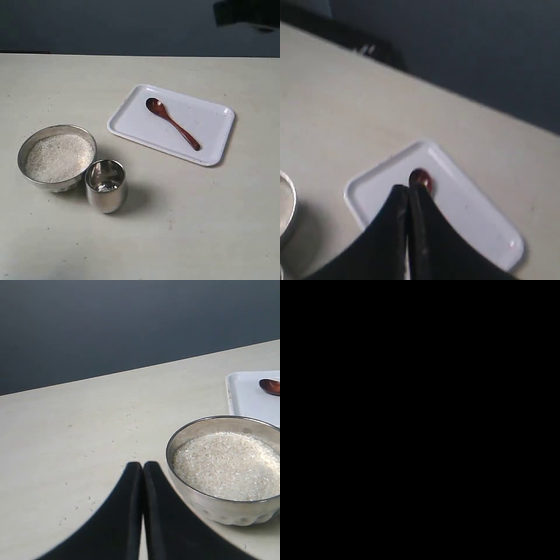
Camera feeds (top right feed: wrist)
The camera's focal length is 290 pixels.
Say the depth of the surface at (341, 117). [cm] 59.7
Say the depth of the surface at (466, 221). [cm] 47.2
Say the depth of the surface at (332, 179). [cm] 51.0
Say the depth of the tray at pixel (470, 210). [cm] 48.3
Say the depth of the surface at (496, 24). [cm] 73.5
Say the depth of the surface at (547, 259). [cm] 44.4
